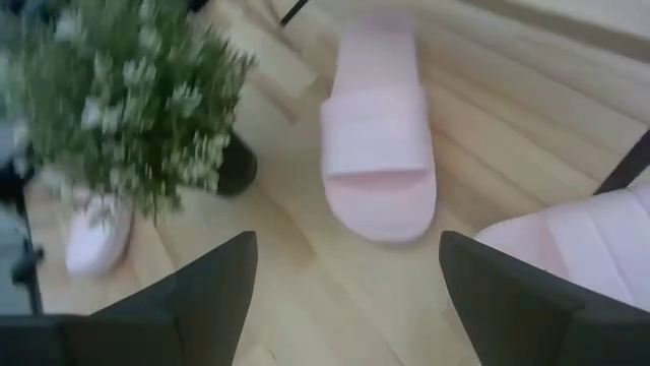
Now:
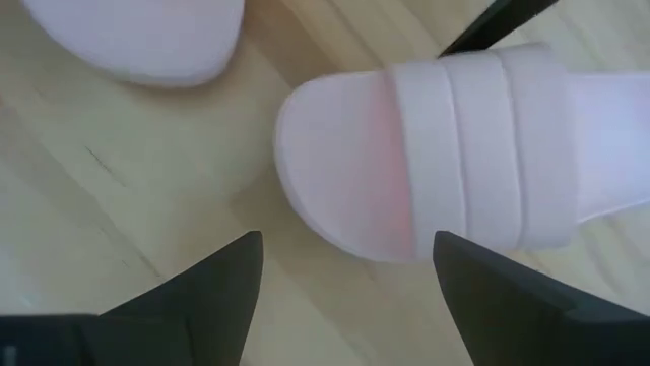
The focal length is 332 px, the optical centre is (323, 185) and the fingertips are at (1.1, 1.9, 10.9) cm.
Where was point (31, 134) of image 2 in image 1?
[330, 273]
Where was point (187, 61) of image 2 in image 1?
[407, 229]
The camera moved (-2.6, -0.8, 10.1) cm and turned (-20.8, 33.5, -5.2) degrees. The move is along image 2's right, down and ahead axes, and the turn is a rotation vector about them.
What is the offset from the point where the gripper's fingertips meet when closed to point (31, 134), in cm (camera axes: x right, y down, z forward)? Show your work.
Match in image 1: (330, 273)
Lens distortion: small
Without the rotation = (330, 273) rotated by (20.8, -33.5, 5.2) degrees = (110, 142)
Disparity in x = 110 - 31 = 79 px
Pixels from centre = 110 - 323 = -213 px
Depth = (focal length * move right - pixels from centre * move ahead) / disparity = (332 * (-2.6) - (-213) * 10.1) / 79 = (-863.2 - (-2151.3)) / 79 = 1288.1 / 79 = 16.3 cm
Right of the camera: about -14.5 cm
Down from the camera: about -2.5 cm
From the fingertips = (right, down, depth) - fingertips = (-14.5, -2.5, 16.3) - (1.1, 1.9, 10.9) = (-15.6, -4.4, 5.4) cm
Between the fingers? no
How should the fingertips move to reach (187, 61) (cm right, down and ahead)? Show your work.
Match in image 1: (407, 229)
Lens distortion: small
Without the rotation = (407, 229) rotated by (20.8, -33.5, 5.2) degrees = (206, 101)
Disparity in y = 101 - 61 = 40 px
Pixels from centre = 101 - 185 = -84 px
Depth = (focal length * move down - pixels from centre * move ahead) / disparity = (332 * (-0.8) - (-84) * 10.1) / 40 = (-265.6 - (-848.4)) / 40 = 582.8 / 40 = 14.6 cm
Right of the camera = (x - centre x) * depth / focal length = (187 - 323) * 14.6 / 332 = -6.0 cm
Down from the camera = (y - centre y) * depth / focal length = (61 - 185) * 14.6 / 332 = -5.5 cm
From the fingertips = (right, down, depth) - fingertips = (-6.0, -5.5, 14.6) - (1.1, 1.9, 10.9) = (-7.1, -7.4, 3.7) cm
Between the fingers? no
